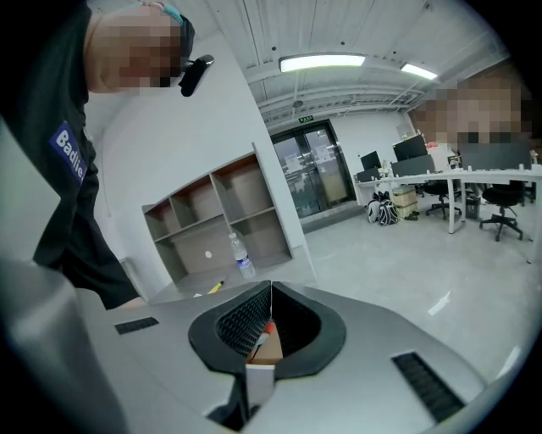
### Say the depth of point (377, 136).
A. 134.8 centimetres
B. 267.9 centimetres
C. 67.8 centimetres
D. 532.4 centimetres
B

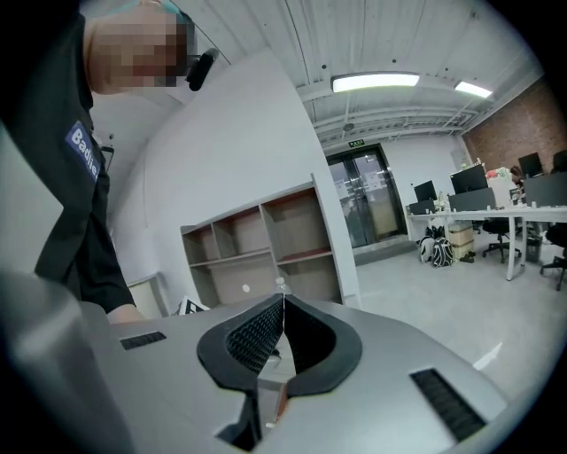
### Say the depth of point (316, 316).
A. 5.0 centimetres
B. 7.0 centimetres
B

